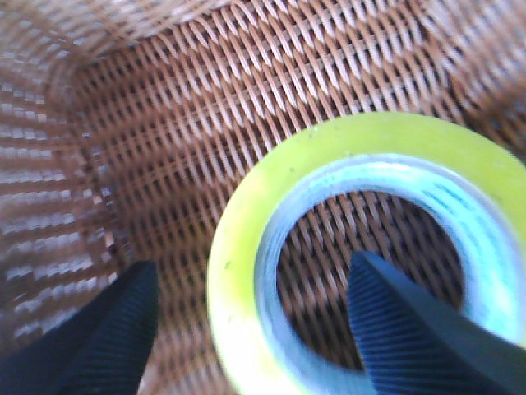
the brown wicker basket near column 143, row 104 distance along gripper axis (metres) ... 0.11
the brown wicker basket horizontal offset from tool tip (metres) ... 0.06 left
wrist frame vert delta from the gripper's centerline to the brown wicker basket (metres) ... 0.04 up
